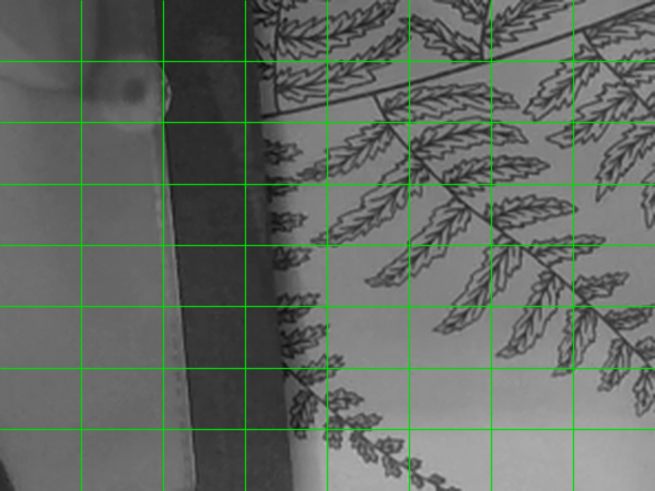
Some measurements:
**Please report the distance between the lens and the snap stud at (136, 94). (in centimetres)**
10.5 centimetres.

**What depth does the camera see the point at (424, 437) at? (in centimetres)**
10.3 centimetres.

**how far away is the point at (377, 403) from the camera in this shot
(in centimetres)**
10.4 centimetres.

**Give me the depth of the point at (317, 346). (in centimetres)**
10.6 centimetres.

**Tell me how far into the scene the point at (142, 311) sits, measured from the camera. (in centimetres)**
10.6 centimetres.

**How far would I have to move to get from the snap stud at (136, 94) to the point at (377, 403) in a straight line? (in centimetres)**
4.5 centimetres.

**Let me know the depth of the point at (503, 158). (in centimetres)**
10.0 centimetres.

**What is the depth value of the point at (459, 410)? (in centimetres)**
10.2 centimetres.

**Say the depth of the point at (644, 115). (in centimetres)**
9.7 centimetres.

